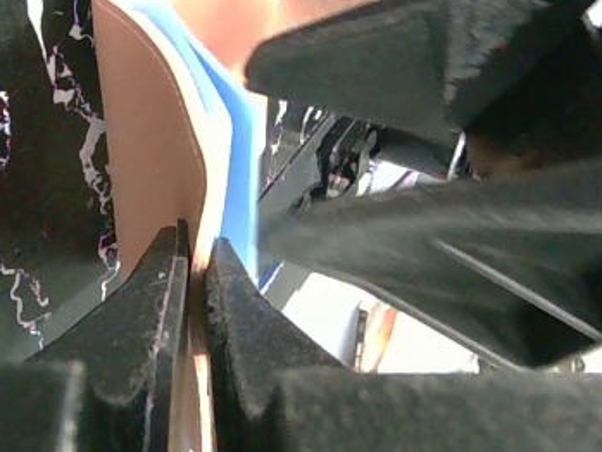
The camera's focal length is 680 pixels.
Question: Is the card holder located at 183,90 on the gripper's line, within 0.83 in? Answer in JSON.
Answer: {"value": false}

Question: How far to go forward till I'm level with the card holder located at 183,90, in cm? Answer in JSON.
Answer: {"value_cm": 1.0}

